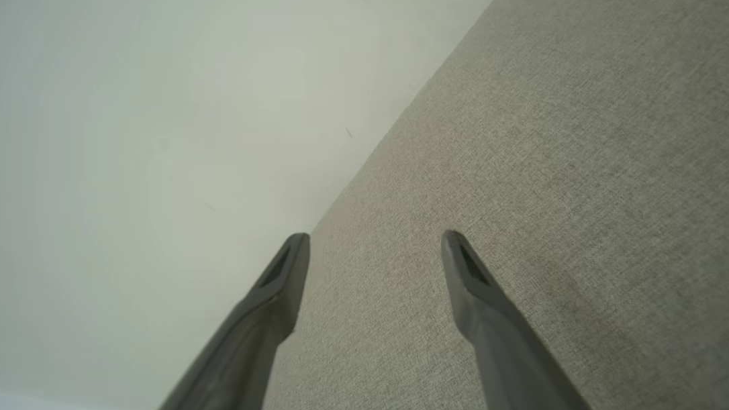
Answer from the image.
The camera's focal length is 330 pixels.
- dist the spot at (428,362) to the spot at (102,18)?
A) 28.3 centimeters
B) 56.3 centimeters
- B)
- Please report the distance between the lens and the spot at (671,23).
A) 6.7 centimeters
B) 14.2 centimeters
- B)
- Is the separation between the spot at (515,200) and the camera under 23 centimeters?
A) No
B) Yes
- B)
